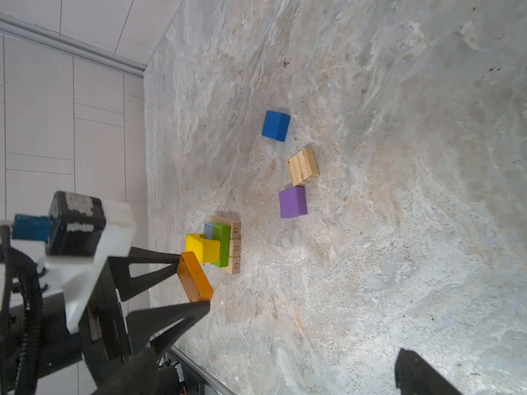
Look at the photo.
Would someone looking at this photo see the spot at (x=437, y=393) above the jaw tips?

no

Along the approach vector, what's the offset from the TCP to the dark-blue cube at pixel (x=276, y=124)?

26.1 centimetres

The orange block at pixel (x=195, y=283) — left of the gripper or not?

yes

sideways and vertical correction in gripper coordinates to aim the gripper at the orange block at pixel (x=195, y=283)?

7.6 centimetres left and 7.9 centimetres down

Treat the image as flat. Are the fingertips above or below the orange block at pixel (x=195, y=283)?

below

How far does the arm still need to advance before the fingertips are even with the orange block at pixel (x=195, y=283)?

14.0 centimetres

